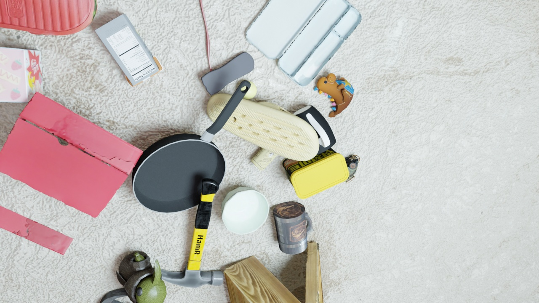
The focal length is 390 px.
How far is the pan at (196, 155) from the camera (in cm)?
81.8
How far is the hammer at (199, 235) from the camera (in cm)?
92.0
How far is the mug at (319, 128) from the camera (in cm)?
87.5
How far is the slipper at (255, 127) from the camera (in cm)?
84.9
